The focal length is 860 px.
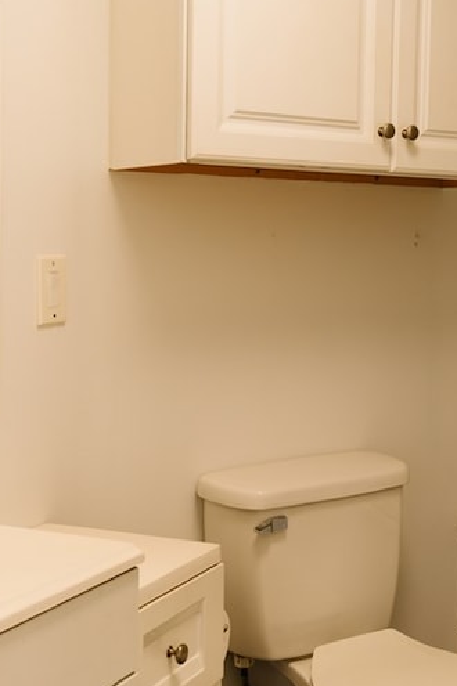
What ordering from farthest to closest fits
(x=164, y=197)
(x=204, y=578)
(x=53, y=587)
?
(x=164, y=197) > (x=204, y=578) > (x=53, y=587)

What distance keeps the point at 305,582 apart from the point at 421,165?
0.89m

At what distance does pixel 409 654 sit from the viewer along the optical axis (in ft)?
5.83

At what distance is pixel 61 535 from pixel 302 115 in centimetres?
84

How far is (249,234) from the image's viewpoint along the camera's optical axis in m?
1.90

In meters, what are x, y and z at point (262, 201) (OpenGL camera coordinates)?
(0.08, 0.32, -1.92)

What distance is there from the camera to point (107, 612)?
1.11 metres

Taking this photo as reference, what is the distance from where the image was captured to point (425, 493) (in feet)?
7.45

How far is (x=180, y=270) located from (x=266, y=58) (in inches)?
19.2

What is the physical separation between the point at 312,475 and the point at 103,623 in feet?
2.78

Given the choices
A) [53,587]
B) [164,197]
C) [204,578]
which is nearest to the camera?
[53,587]

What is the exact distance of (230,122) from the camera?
1466 millimetres

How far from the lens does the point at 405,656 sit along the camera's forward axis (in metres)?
1.77

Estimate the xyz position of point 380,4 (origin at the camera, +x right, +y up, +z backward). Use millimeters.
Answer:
(289, 645, -1598)

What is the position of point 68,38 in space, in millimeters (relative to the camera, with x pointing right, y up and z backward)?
(-294, 562, -1544)

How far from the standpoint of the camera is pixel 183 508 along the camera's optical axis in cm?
184

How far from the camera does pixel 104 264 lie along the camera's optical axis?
1653 millimetres

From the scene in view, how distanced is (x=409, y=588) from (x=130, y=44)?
4.94 feet

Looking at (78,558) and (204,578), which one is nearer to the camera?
(78,558)

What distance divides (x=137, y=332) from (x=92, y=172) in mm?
332

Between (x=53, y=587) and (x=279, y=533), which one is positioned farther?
(x=279, y=533)

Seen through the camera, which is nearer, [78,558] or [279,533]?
[78,558]

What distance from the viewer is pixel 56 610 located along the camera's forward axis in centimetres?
102
